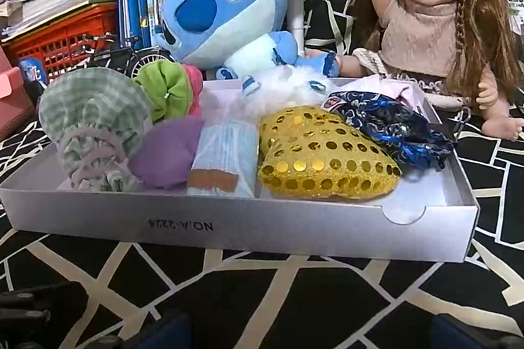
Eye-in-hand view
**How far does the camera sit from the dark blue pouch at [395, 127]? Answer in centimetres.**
I'd say 20.3 centimetres.

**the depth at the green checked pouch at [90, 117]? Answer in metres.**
About 0.190 metres from the camera.

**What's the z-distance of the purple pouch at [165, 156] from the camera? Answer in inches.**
About 8.8 inches.

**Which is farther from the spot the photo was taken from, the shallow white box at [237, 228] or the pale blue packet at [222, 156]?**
The pale blue packet, by depth.

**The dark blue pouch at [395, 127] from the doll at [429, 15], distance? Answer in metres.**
Roughly 0.209 metres.

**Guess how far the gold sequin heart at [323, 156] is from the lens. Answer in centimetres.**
18.9 centimetres, roughly.

